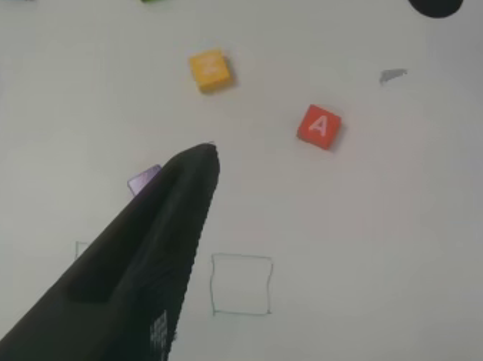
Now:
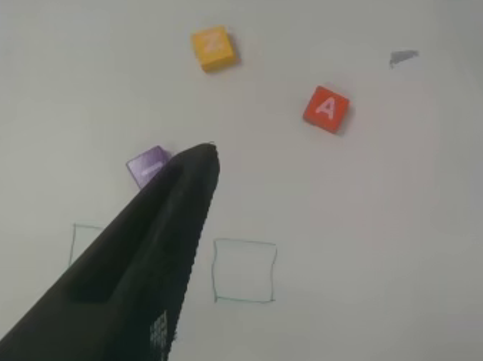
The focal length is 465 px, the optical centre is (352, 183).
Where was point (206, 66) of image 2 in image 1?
[203, 87]
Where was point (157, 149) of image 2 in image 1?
[156, 167]
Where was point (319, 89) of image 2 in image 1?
[311, 107]
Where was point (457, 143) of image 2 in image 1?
[447, 157]
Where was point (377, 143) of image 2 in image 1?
[369, 158]
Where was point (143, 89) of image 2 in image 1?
[143, 110]
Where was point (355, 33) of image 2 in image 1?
[346, 53]
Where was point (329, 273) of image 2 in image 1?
[324, 285]
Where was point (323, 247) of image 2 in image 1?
[318, 260]
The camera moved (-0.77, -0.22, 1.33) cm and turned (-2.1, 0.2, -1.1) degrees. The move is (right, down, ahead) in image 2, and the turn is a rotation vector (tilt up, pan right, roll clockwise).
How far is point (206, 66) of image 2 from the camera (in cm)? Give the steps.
In image 1: (203, 87)
Lens distortion: small
Without the rotation = (203, 87) rotated by (2.1, -0.2, 1.1) degrees = (202, 66)
Shift in x = 202 - 206 = -4 px, too small to triangulate
Estimated depth ≈ 39.3 cm
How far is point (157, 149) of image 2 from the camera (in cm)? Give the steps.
In image 1: (156, 167)
Lens distortion: small
Without the rotation = (156, 167) rotated by (2.1, -0.2, 1.1) degrees = (154, 146)
Shift in x = 154 - 157 = -3 px, too small to triangulate
Estimated depth ≈ 37.0 cm
